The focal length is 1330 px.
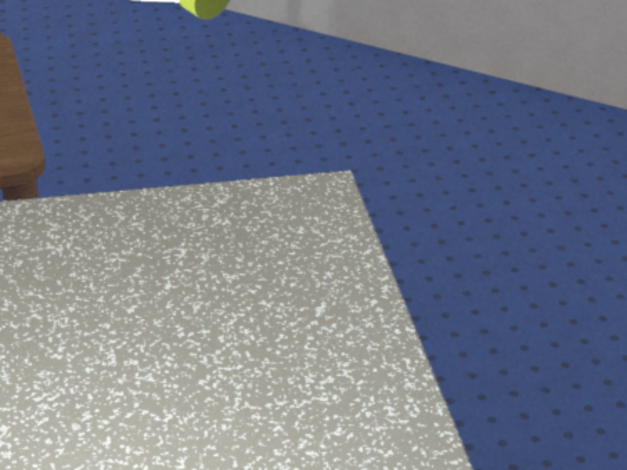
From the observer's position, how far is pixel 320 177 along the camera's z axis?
1.214 m

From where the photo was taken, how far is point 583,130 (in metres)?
2.733

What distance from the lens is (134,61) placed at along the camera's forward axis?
2.936 meters

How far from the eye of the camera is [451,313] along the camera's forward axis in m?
2.233

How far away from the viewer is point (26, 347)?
1.009m

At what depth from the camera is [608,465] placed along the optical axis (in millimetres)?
1951

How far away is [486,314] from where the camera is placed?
2.232 meters

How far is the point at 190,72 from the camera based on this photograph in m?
2.900
